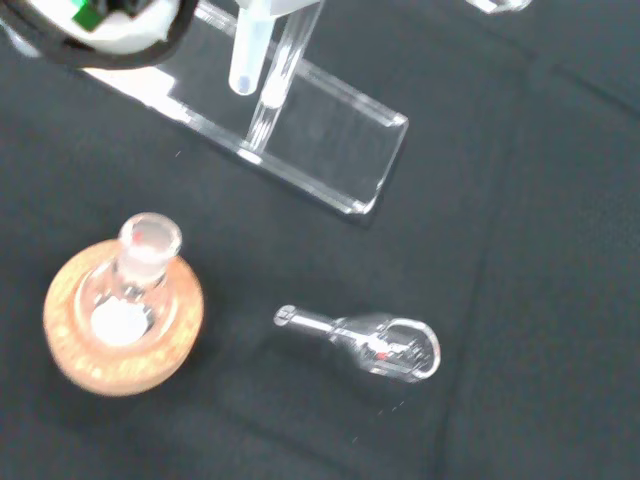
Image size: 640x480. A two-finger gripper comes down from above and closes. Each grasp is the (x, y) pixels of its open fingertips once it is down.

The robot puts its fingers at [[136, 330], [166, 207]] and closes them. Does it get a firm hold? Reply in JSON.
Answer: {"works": true}

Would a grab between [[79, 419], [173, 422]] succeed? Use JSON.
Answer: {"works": false, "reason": "misses"}

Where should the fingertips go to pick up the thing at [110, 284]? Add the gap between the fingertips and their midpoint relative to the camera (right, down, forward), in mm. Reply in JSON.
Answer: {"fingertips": [[97, 241], [192, 249]], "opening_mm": 47, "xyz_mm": [-91, 3, 317]}

